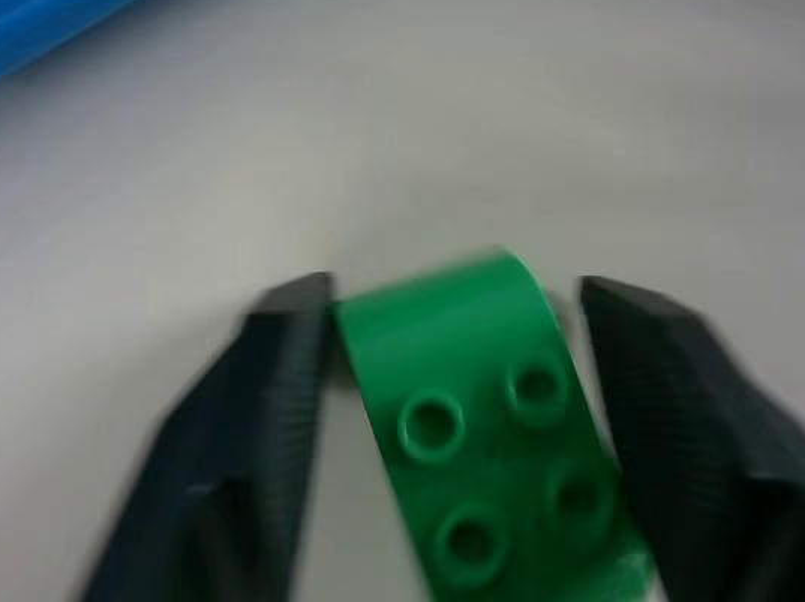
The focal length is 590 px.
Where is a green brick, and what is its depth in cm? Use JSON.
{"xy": [487, 409], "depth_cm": 8.3}
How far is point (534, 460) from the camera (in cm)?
8.2
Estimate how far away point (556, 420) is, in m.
0.08
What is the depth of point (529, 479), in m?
0.08
